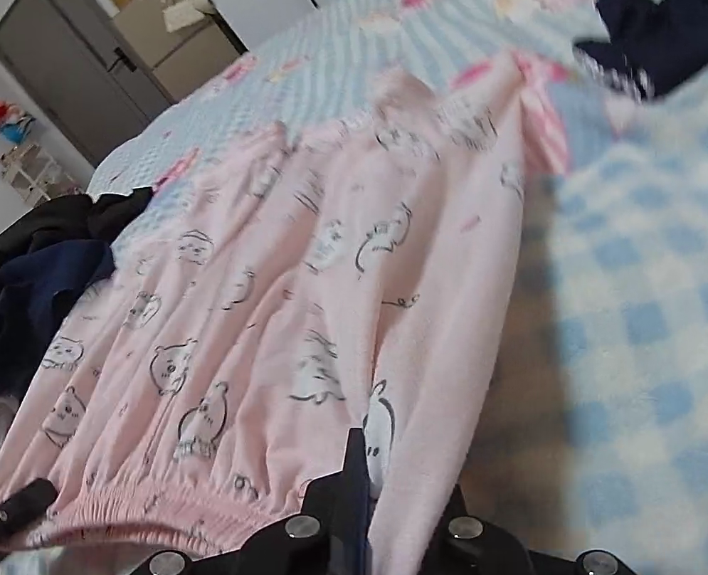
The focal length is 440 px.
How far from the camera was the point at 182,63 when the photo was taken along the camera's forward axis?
1.92 meters

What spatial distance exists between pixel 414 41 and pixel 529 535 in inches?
22.79

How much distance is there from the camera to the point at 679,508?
0.267ft

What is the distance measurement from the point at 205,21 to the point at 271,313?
2126mm

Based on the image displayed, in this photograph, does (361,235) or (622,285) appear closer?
(622,285)

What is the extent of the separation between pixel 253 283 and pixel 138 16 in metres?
2.24

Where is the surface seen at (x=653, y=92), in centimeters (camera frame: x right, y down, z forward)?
(16.3, -11.5, 18.5)

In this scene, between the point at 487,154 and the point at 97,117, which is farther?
the point at 97,117

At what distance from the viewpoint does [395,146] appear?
0.923ft

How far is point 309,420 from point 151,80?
2881 mm

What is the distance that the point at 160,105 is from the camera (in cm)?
247.8

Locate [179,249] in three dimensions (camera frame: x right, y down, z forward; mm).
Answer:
(-150, -35, 357)

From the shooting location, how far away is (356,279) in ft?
0.65

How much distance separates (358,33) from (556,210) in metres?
0.71

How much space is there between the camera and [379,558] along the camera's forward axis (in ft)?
0.25

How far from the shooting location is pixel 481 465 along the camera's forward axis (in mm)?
122

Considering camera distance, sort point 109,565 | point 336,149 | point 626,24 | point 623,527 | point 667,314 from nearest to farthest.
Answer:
point 623,527 < point 667,314 < point 109,565 < point 626,24 < point 336,149

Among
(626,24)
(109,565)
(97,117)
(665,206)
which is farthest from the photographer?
(97,117)

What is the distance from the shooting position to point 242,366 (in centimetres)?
21.9

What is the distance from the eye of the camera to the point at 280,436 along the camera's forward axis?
0.17m

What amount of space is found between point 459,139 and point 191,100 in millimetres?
1221

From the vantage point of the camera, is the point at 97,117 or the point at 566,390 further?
the point at 97,117

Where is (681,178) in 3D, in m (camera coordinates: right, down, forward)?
(0.141, -0.052, 0.148)
